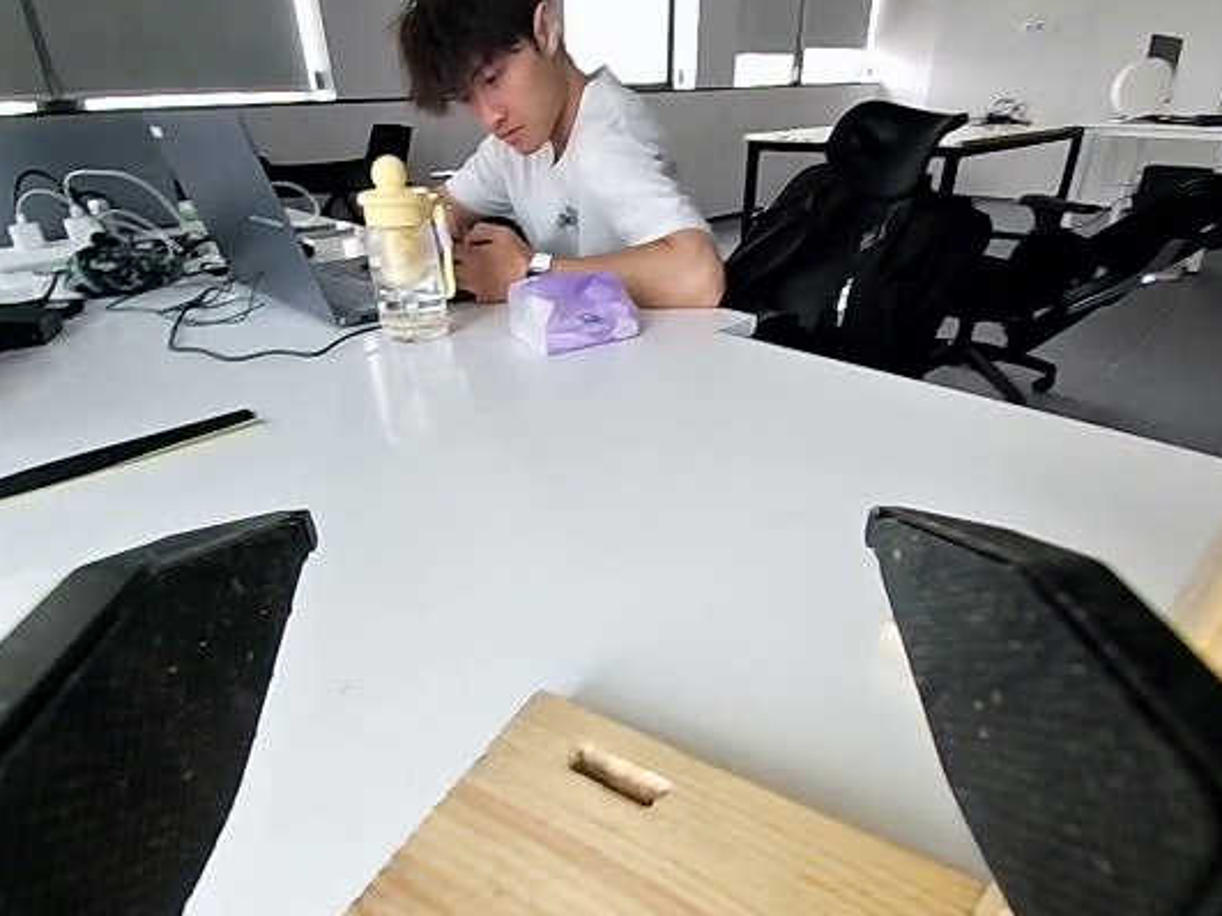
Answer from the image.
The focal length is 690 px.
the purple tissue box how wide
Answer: ~8.1 centimetres
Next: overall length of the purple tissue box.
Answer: ~13.1 centimetres
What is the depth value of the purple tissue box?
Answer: ~72.8 centimetres
